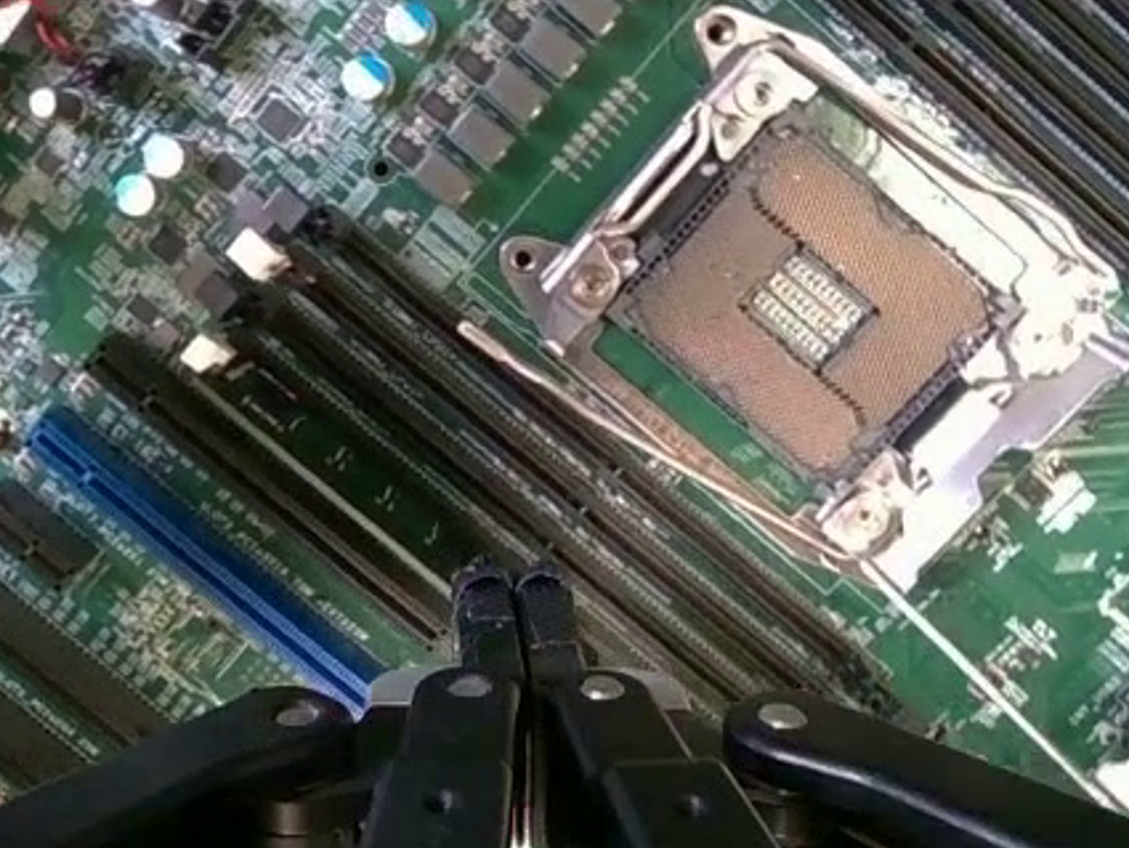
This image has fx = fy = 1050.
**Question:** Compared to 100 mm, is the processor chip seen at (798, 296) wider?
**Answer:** no

